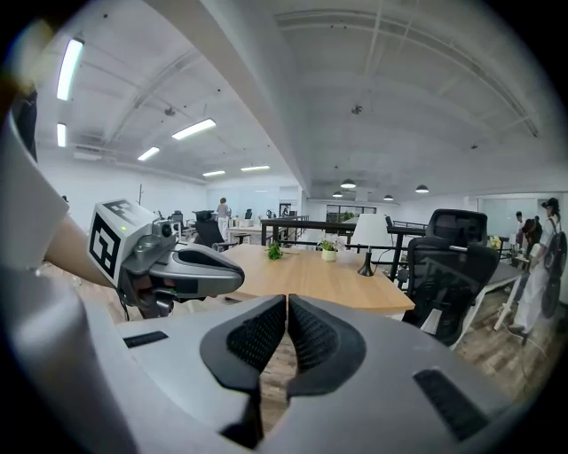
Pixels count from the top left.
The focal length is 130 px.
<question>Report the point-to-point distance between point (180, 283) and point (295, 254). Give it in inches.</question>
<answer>42.7</answer>
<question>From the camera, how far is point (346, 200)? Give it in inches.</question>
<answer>244.3</answer>
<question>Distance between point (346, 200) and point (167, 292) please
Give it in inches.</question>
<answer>274.7</answer>
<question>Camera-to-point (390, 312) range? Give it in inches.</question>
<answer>16.8</answer>
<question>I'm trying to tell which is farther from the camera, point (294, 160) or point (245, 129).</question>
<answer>point (245, 129)</answer>
